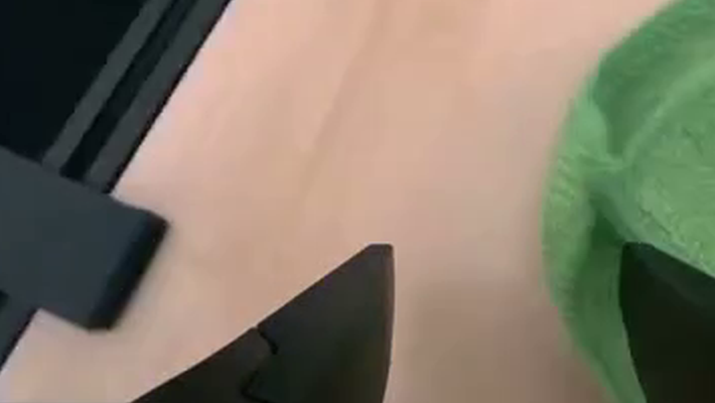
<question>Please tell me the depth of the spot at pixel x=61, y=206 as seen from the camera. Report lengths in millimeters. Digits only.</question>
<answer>153</answer>
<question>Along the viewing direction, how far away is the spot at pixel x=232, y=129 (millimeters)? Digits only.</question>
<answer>151</answer>
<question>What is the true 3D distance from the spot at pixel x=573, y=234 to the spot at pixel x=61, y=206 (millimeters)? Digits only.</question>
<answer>109</answer>
